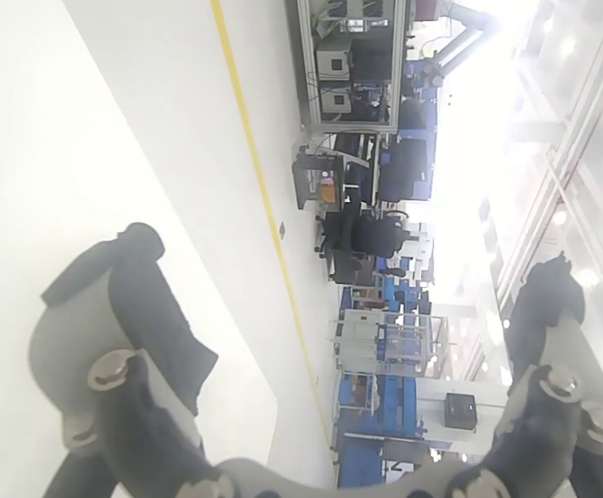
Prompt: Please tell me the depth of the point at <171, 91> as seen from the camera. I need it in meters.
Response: Looks like 1.594 meters.

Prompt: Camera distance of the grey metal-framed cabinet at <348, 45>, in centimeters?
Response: The grey metal-framed cabinet at <348, 45> sits about 295.3 centimeters away.

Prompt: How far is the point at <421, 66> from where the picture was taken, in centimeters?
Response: The camera is 330.9 centimeters from the point at <421, 66>.

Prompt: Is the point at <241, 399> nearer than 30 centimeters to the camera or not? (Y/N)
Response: N

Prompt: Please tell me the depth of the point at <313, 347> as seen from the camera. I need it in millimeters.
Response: 4321 millimeters.

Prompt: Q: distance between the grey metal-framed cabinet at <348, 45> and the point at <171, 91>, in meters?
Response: I'd say 1.929 meters.

